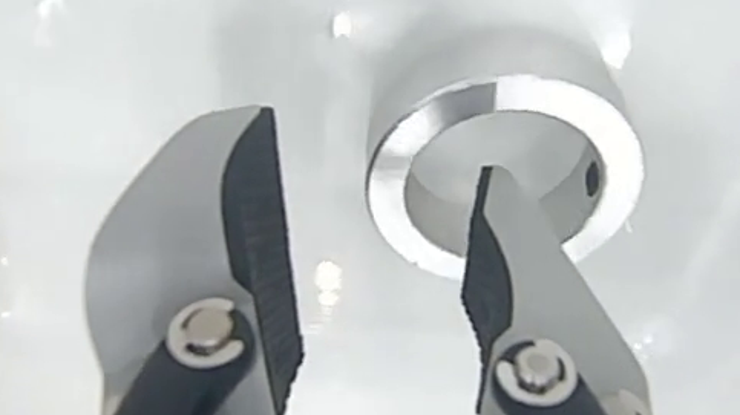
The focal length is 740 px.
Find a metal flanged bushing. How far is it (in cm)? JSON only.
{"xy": [530, 104], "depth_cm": 12.3}
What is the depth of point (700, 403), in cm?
19.3
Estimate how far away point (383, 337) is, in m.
0.18
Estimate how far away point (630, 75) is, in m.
0.13
